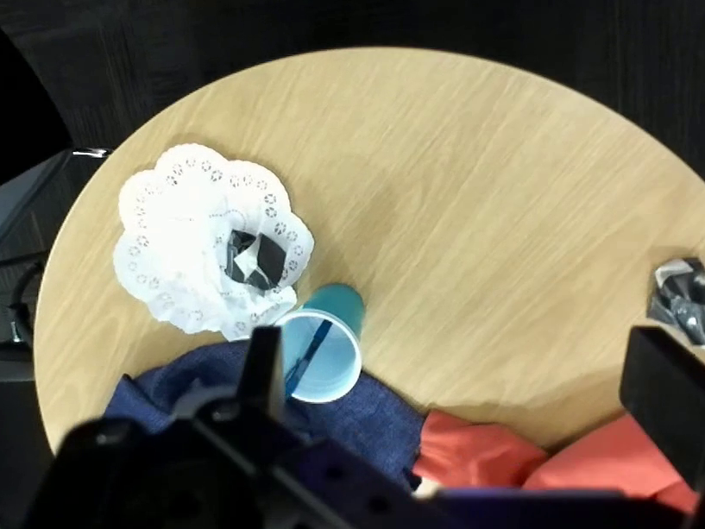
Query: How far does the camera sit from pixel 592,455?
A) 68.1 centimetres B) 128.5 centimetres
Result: A
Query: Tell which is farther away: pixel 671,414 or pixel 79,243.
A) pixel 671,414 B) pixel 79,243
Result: B
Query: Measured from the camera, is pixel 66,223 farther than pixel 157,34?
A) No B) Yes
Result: A
